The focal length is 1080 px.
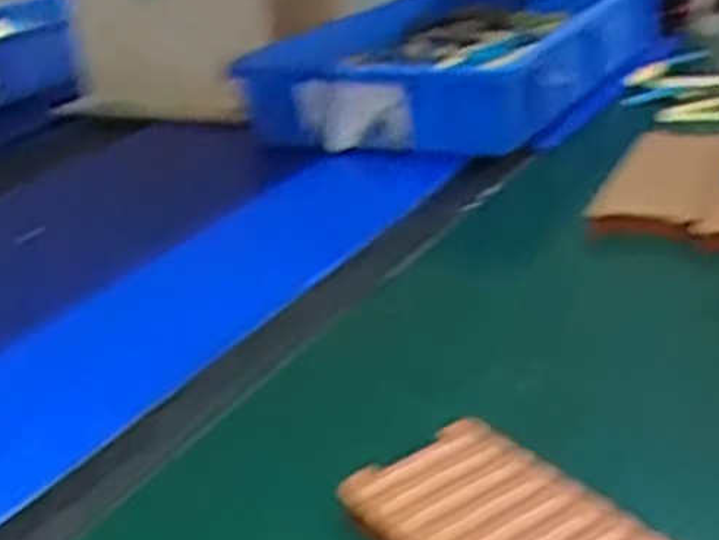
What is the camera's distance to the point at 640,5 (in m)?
1.221

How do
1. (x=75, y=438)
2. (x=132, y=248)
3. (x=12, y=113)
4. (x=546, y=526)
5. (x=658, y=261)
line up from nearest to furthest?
(x=546, y=526), (x=658, y=261), (x=75, y=438), (x=132, y=248), (x=12, y=113)

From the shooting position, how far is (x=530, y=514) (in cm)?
43.9

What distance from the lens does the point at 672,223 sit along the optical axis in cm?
70.3

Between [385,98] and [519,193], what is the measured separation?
14.0 cm

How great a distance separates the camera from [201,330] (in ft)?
3.066

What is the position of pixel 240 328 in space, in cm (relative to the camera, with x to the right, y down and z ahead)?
(-10.0, 4.9, 92.1)

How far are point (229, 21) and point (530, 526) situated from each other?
69.2cm

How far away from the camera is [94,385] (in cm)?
95.3

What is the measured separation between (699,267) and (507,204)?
0.166 meters

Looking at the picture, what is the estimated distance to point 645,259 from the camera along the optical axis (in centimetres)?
68.9

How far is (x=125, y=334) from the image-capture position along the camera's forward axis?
0.947 meters

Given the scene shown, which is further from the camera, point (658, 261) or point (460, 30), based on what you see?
point (460, 30)

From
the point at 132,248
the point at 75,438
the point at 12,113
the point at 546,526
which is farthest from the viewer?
the point at 12,113

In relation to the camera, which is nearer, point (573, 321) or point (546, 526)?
point (546, 526)

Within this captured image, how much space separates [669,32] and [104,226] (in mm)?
680

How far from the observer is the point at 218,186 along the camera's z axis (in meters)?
0.997

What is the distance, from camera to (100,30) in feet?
3.688

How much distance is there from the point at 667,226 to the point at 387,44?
512mm

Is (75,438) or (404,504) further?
(75,438)

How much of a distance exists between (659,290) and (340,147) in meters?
0.334

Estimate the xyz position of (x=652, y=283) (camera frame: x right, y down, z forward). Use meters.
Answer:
(0.193, 0.009, 0.701)

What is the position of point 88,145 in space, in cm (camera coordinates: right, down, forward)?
(-25.4, -11.7, 102.3)
